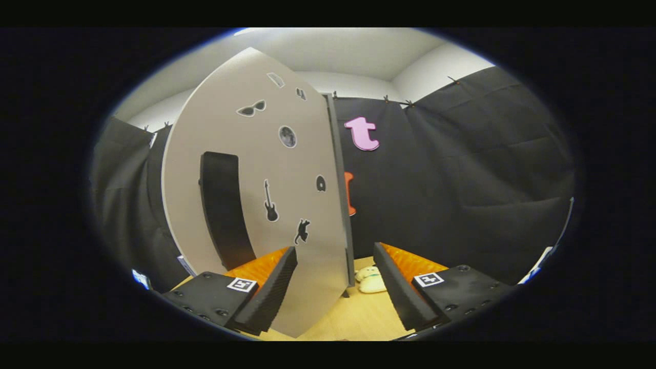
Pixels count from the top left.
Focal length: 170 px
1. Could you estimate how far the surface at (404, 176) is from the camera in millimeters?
~887 mm
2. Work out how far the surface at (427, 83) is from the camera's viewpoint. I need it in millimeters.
~1234 mm
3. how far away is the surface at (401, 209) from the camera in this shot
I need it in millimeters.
~878 mm
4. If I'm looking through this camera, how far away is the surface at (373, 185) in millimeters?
~853 mm
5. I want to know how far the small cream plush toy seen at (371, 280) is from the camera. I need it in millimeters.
~591 mm
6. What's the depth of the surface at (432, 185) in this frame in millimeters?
~863 mm
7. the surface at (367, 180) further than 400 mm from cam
yes
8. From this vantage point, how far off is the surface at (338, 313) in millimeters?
~469 mm
